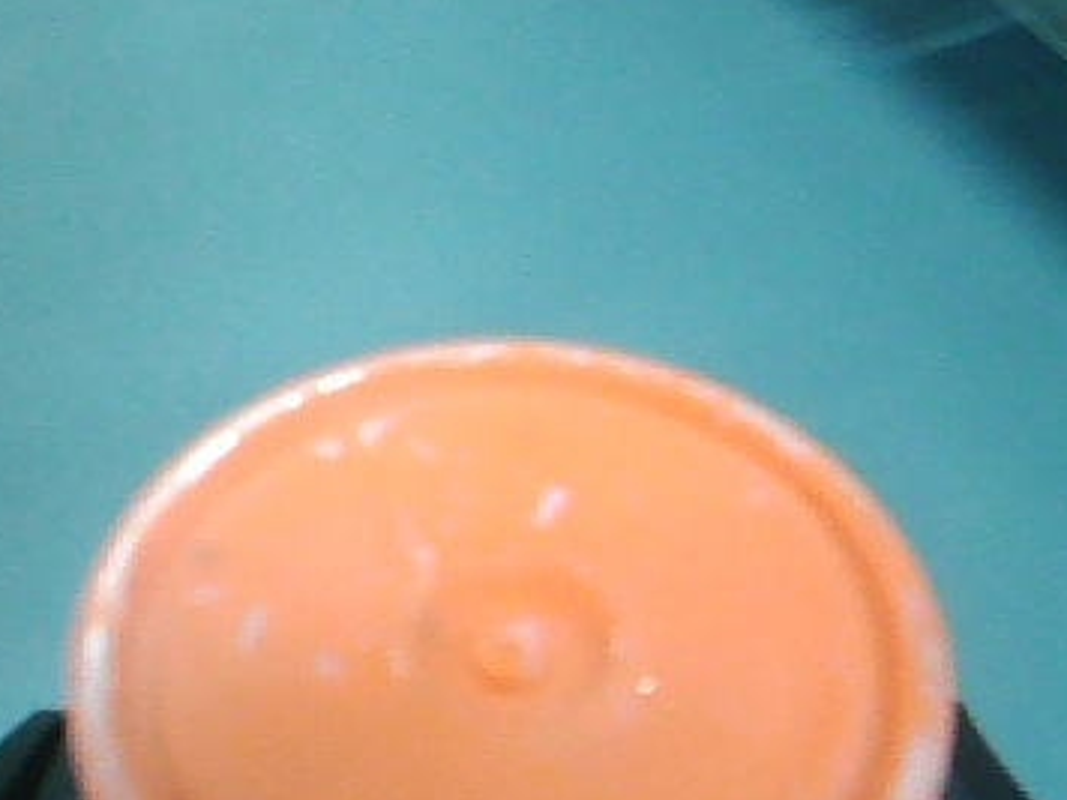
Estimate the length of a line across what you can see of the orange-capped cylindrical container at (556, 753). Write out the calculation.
Real size ≈ 4.8 cm
Opposite edges: (76, 753), (945, 753)
Size in the image = 945 − 76 = 869 px
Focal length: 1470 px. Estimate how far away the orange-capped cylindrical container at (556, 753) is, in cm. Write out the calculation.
Distance from the camera = focal length × real size ÷ size in the image = 1470 × 4.8 ÷ 869 = 8.1 cm
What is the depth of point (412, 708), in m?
0.08
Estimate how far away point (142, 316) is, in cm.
159.4
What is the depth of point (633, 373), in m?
0.10
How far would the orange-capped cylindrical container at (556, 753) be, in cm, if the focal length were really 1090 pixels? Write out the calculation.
Distance from the camera = focal length × real size ÷ size in the image = 1090 × 4.8 ÷ 869 = 6.0 cm
